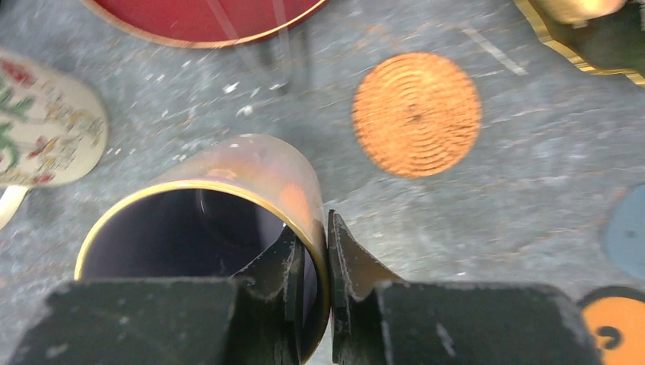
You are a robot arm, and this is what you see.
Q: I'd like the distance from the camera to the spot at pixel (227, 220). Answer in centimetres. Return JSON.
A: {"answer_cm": 20.8}
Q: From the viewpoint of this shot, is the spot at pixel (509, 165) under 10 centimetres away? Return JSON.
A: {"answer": false}
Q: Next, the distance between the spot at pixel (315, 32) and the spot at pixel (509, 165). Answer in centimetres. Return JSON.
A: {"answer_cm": 20.5}
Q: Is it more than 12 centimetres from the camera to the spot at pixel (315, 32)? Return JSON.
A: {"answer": true}
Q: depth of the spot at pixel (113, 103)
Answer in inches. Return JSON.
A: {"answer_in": 11.7}
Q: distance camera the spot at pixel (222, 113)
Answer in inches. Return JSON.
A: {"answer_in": 11.5}
